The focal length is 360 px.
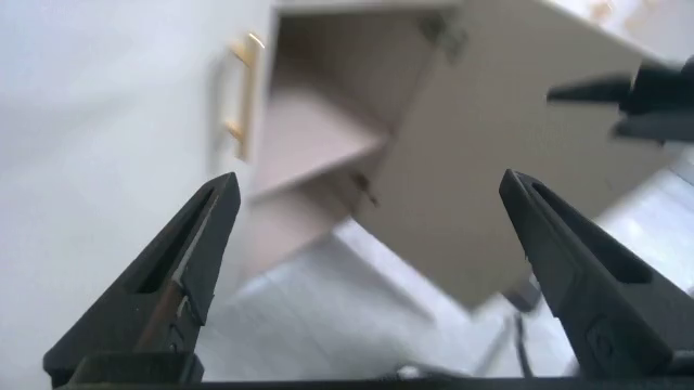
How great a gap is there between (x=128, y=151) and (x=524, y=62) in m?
0.56

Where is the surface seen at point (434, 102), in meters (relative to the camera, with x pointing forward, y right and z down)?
(0.670, 0.169, -0.183)

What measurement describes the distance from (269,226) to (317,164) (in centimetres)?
27.6

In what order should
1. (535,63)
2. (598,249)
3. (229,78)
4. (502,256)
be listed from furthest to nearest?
(502,256) > (535,63) > (229,78) > (598,249)

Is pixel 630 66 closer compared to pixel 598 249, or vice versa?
pixel 598 249

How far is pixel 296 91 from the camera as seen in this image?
0.77m

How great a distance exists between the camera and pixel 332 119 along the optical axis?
74.8cm

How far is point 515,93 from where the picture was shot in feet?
1.88

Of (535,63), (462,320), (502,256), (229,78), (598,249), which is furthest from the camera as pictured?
(462,320)

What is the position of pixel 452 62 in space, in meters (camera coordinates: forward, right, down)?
(0.612, 0.187, -0.238)

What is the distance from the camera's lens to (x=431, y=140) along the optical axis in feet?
2.34

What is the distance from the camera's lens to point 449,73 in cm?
62.5

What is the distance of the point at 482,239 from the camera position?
2.493ft

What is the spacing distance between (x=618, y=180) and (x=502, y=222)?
0.21 meters

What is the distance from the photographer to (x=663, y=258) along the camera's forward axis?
4.709 ft

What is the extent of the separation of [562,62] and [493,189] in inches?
9.74

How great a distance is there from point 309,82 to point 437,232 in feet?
1.49

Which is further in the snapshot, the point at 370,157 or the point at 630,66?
the point at 370,157

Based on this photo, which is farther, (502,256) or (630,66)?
(502,256)

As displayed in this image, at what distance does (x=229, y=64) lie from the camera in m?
0.36

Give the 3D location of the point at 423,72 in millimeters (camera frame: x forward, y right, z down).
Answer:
(664, 147, -239)

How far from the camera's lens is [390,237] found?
926mm

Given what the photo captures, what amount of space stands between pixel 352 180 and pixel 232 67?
0.57 meters
